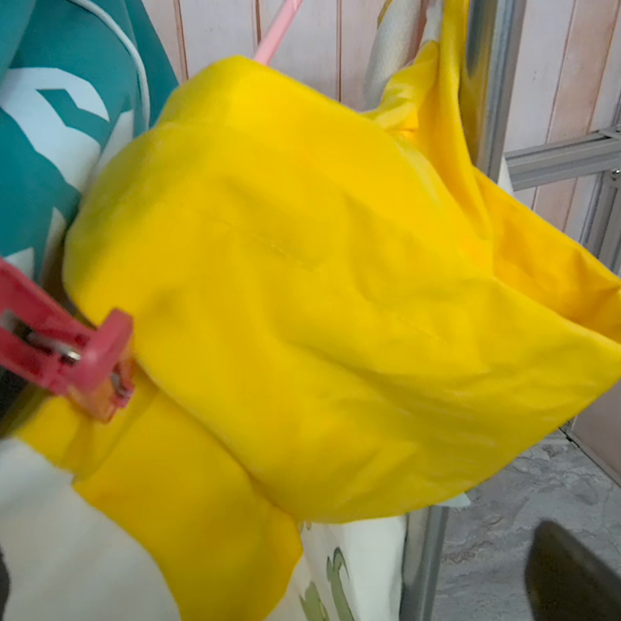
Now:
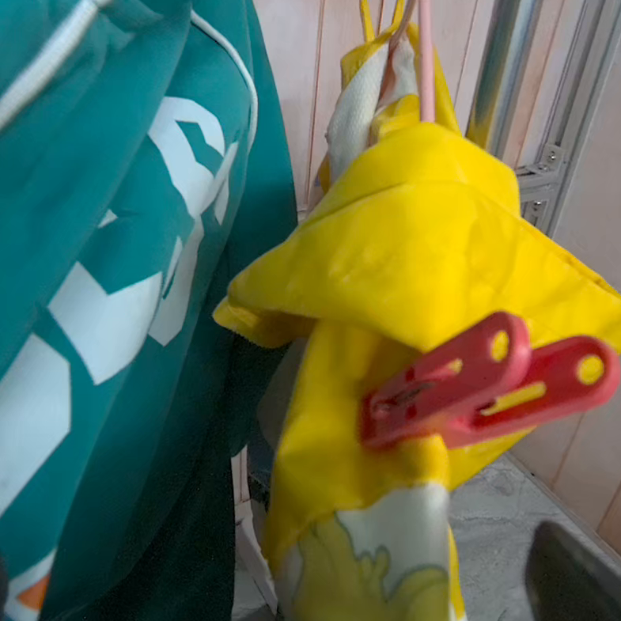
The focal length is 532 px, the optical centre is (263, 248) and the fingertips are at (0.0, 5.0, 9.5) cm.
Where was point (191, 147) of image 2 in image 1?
[58, 114]
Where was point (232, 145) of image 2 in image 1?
[124, 113]
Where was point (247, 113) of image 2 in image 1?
[134, 79]
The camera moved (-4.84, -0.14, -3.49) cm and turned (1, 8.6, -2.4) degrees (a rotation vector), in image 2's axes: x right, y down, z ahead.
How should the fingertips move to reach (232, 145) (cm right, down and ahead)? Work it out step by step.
In image 1: (124, 113)
Lens distortion: small
Corrected for the turn = (124, 113) rotated by (-1, -8.6, 2.4) degrees = (41, 108)
Disparity in x = 41 - 232 = -191 px
Pixels from centre = 41 - 263 = -222 px
Depth = (focal length * move right - pixels from centre * move ahead) / disparity = (532 * (-4.84) - (-222) * (-3.49)) / (-191) = (-2574.88 - 774.78) / (-191) = -3349.66 / (-191) = 17.5 cm
Right of the camera ≈ -1.0 cm
Down from the camera ≈ -3.2 cm
From the fingertips = (right, down, depth) - fingertips = (-1.0, -3.2, 17.5) - (0.0, 5.0, 9.5) = (-1.0, -8.2, 8.0) cm
Would the fingertips close on that exact spot? no
